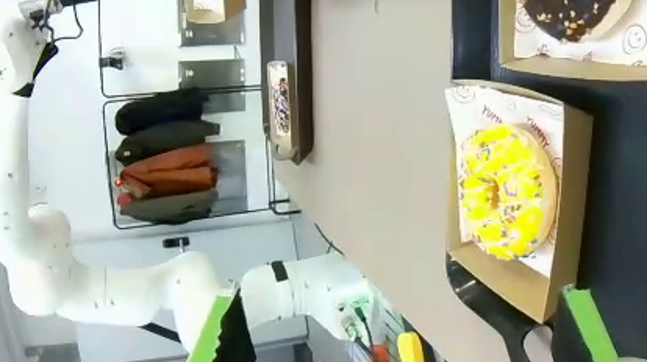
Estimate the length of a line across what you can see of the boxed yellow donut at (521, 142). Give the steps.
Actual span ≈ 15.1 cm
Edges: (518, 88), (518, 308)
Apparent span = 308 - 88 = 220 px
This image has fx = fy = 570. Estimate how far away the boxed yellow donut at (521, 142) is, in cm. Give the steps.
Distance from the camera = focal length · actual span / apparent span = 570 · 15.1 / 220 = 39.1 cm
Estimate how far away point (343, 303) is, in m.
1.095
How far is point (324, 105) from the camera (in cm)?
84.3
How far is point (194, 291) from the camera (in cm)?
100.0
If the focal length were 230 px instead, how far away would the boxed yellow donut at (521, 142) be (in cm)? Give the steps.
Distance from the camera = focal length · actual span / apparent span = 230 · 15.1 / 220 = 15.8 cm
